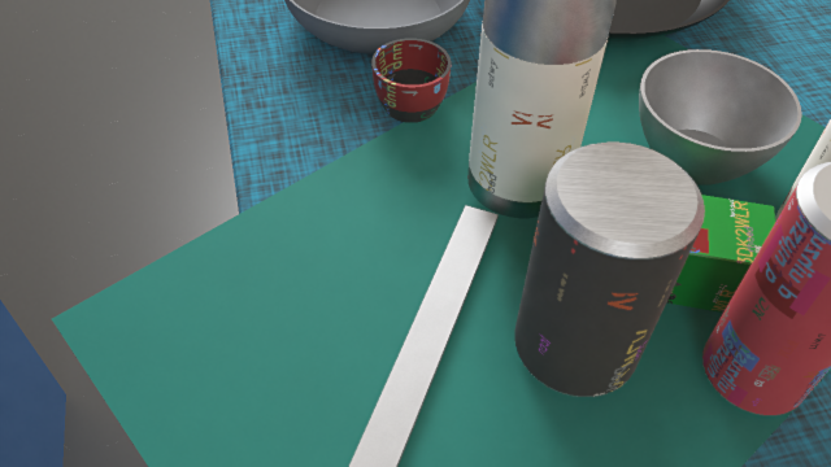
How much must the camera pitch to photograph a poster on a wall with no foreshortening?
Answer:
50 deg
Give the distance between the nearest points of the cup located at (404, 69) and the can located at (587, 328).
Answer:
16 centimeters
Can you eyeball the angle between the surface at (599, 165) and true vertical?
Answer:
90 deg
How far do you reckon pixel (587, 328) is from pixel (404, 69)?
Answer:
27 centimeters
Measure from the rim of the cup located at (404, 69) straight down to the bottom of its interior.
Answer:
3 centimeters
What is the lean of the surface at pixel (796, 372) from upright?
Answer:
0 deg
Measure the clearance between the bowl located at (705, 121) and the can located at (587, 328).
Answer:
10 centimeters
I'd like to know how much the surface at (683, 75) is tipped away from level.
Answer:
73 deg
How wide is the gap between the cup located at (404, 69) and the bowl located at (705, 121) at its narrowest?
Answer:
12 centimeters
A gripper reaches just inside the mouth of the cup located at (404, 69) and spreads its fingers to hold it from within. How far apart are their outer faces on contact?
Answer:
5 centimeters
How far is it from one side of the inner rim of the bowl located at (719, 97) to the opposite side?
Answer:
9 centimeters
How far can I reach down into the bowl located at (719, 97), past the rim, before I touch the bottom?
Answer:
5 centimeters
